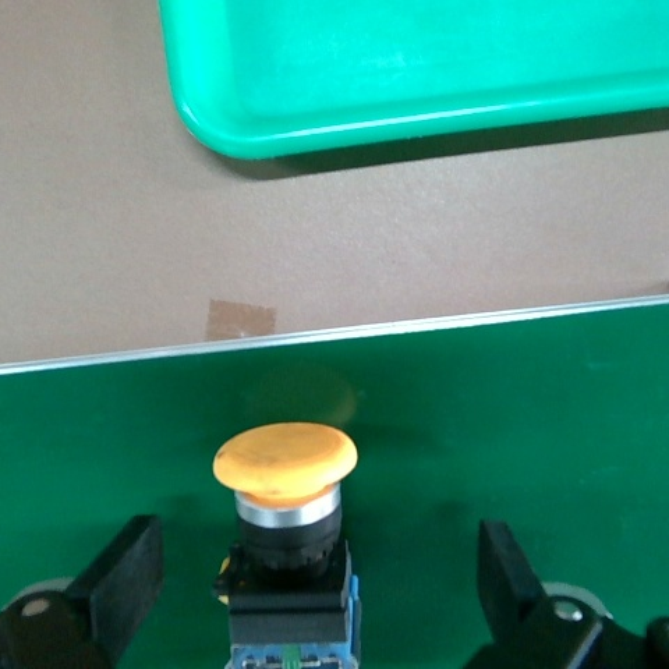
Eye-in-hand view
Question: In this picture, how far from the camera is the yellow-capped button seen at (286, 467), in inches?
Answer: 5.4 inches or so.

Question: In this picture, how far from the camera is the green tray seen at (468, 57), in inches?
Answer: 8.8 inches or so.

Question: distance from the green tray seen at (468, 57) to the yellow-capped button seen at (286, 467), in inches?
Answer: 7.2 inches

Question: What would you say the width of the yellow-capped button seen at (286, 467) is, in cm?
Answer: Approximately 3.8 centimeters.

